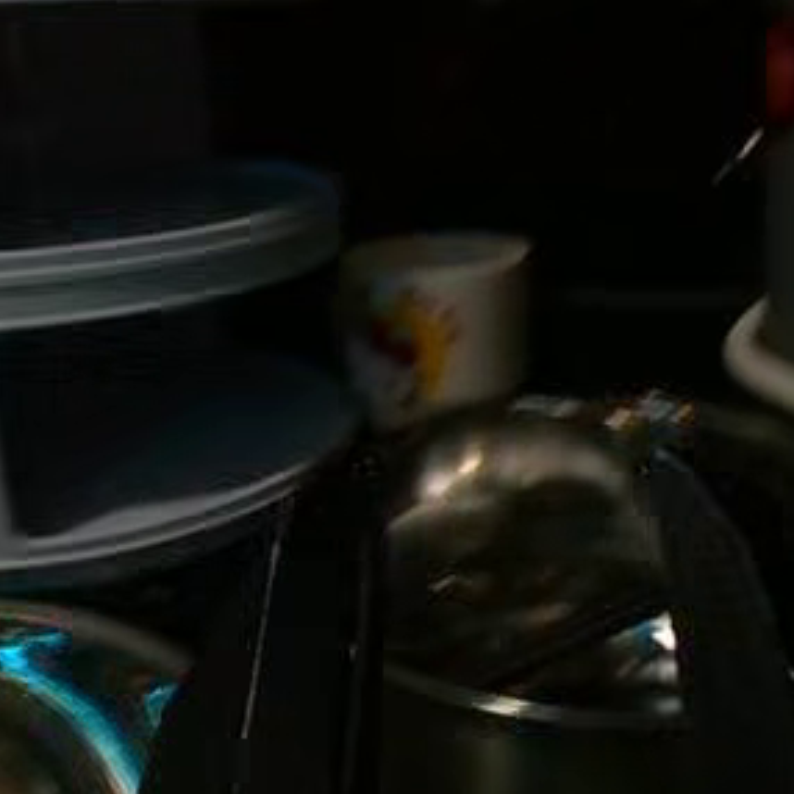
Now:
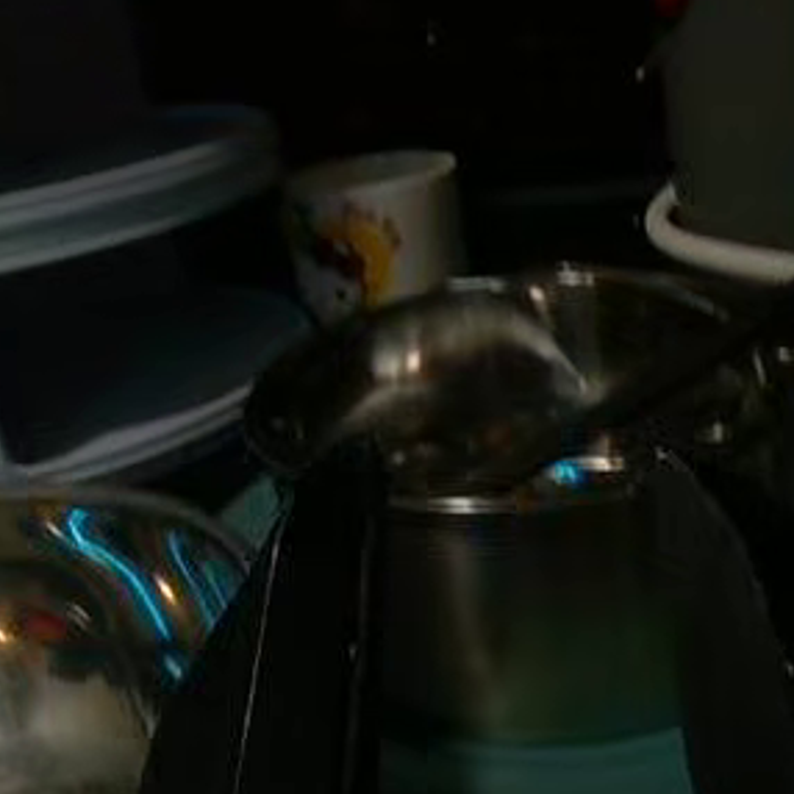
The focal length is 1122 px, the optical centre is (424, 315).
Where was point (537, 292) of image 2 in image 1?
[612, 421]
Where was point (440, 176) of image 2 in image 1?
[511, 266]
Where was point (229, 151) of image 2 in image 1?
[287, 222]
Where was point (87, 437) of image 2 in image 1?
[99, 511]
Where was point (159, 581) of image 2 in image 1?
hidden
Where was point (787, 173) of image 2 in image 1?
out of view
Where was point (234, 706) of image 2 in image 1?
on the gripper
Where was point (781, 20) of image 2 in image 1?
out of view
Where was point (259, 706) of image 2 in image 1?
on the gripper
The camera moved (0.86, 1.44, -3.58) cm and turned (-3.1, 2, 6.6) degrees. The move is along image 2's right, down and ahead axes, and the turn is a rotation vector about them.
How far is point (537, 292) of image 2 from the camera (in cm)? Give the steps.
Same point in image 1: (612, 421)
Lens distortion: small
Without the rotation = (612, 421) rotated by (3.1, -2, -6.6) degrees = (579, 340)
Parallax in y = 340 - 292 = 48 px
Pixels from centre = 340 - 315 = 25 px
Depth = (focal length * move down - pixels from centre * move ahead) / parallax = (1122 * 1.44 - 25 * (-3.58)) / 48 = (1615.68 - (-89.5)) / 48 = 1705.18 / 48 = 35.5 cm
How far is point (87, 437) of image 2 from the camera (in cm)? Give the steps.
Same point in image 1: (99, 511)
Lens distortion: small
Without the rotation = (99, 511) rotated by (3.1, -2, -6.6) degrees = (81, 489)
Parallax in y = 489 - 437 = 52 px
Pixels from centre = 489 - 315 = 174 px
Depth = (focal length * move down - pixels from centre * move ahead) / parallax = (1122 * 1.44 - 174 * (-3.58)) / 52 = (1615.68 - (-622.92)) / 52 = 2238.6 / 52 = 43.0 cm
